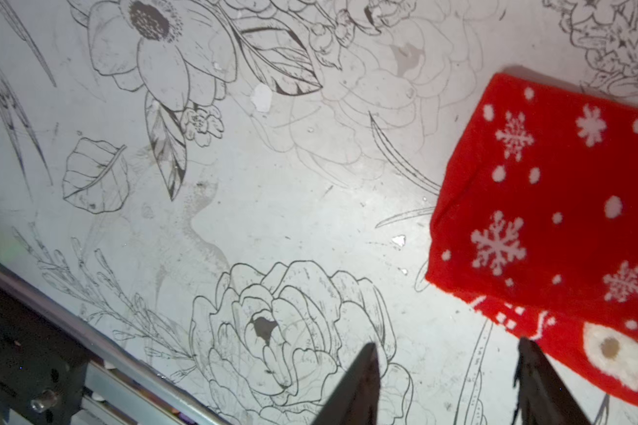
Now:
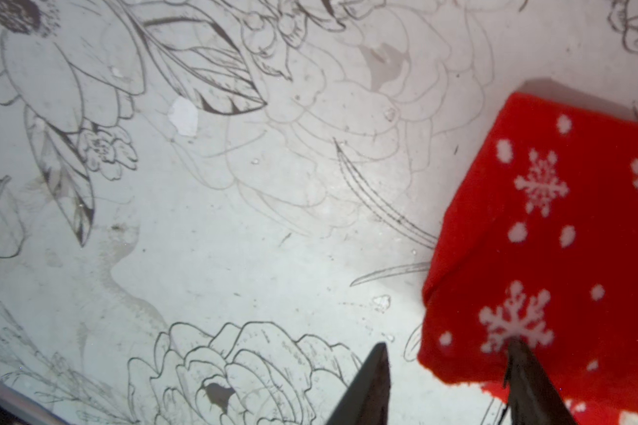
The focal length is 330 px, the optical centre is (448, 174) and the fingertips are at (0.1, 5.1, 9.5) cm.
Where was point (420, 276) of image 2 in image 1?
[428, 217]
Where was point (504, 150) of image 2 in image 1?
[488, 111]
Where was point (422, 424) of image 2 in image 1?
[427, 350]
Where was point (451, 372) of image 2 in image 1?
[450, 283]
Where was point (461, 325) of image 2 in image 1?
[458, 244]
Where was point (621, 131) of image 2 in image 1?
[568, 98]
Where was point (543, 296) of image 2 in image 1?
[518, 222]
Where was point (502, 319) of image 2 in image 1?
[488, 239]
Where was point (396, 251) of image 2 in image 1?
[411, 198]
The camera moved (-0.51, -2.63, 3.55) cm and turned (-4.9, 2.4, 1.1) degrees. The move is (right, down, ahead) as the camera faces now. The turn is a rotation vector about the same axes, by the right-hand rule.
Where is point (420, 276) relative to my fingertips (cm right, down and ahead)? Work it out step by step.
Match in image 1: (428, 217)
Lens distortion: small
Without the rotation = (428, 217) rotated by (4.9, -2.4, -1.1) degrees = (415, 189)
Parallax in y = 189 − 276 = -87 px
Pixels from centre = 189 − 174 = 15 px
Depth = (focal length × move down − pixels from centre × move ahead) ÷ parallax = (330 × (-2.63) − 15 × 3.55) ÷ (-87) = (-867.9 − 53.25) ÷ (-87) = -921.15 ÷ (-87) = 10.6 cm
Right of the camera ≈ -0.9 cm
Down from the camera ≈ 3.0 cm
From the fingertips = (right, down, depth) − fingertips = (-0.9, 3.0, 10.6) − (0.1, 5.1, 9.5) = (-1.0, -2.1, 1.1) cm
Between the fingers? no
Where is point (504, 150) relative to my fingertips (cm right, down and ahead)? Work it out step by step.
Match in image 1: (488, 111)
Lens distortion: small
Without the rotation = (488, 111) rotated by (4.9, -2.4, -1.1) degrees = (473, 81)
Parallax in y = 81 − 150 = -69 px
Pixels from centre = 81 − 174 = -93 px
Depth = (focal length × move down − pixels from centre × move ahead) ÷ parallax = (330 × (-2.63) − (-93) × 3.55) ÷ (-69) = (-867.9 − (-330.15)) ÷ (-69) = -537.75 ÷ (-69) = 7.8 cm
Right of the camera = (x − centre x) × depth ÷ focal length = (504 − 448) × 7.8 ÷ 330 = 1.3 cm
Down from the camera = (y − centre y) × depth ÷ focal length = (150 − 174) × 7.8 ÷ 330 = -0.6 cm
From the fingertips = (right, down, depth) − fingertips = (1.3, -0.6, 7.8) − (0.1, 5.1, 9.5) = (1.2, -5.7, -1.7) cm
Between the fingers? no
